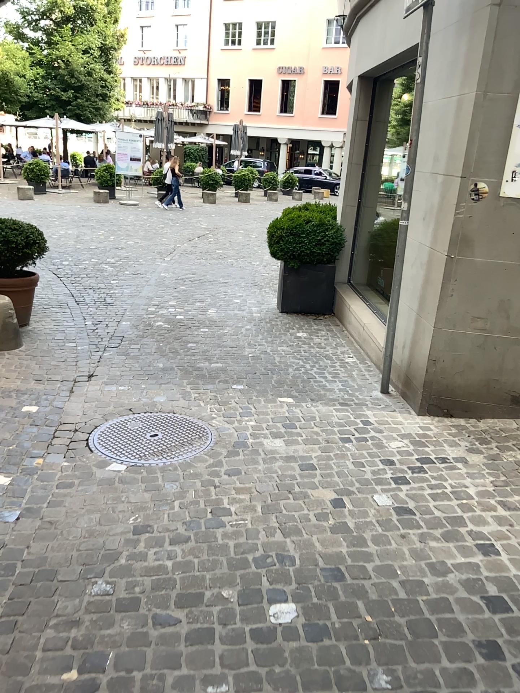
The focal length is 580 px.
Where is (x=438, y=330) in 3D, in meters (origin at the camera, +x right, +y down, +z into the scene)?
(1.16, -0.06, 3.73)

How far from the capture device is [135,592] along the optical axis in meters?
2.09

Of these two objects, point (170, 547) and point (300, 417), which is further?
point (300, 417)

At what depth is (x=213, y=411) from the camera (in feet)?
12.4

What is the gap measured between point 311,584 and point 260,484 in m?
0.76

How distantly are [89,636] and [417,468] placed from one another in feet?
6.02

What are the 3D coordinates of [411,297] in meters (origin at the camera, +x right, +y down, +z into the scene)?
(1.04, -0.28, 3.95)

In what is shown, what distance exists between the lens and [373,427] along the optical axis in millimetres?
3572

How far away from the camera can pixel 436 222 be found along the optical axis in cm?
373

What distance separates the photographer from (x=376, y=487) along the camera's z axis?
2857 millimetres

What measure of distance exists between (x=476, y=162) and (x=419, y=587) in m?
2.42

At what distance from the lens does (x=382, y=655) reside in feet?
6.10

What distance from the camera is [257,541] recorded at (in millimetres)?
2412

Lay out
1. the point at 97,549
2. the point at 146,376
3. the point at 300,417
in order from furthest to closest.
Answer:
the point at 146,376
the point at 300,417
the point at 97,549

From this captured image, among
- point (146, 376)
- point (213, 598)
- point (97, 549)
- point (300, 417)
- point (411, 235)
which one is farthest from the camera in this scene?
point (146, 376)

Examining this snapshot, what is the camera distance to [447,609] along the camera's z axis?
6.74 ft

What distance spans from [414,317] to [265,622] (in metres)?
2.45

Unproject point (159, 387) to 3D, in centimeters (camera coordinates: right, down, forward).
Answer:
(-71, 34, 414)

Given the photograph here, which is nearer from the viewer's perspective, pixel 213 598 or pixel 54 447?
pixel 213 598

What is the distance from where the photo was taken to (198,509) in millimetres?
2641

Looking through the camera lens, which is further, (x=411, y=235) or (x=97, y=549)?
(x=411, y=235)

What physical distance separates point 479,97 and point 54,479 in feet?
10.2

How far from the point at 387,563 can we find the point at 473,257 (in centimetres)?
205
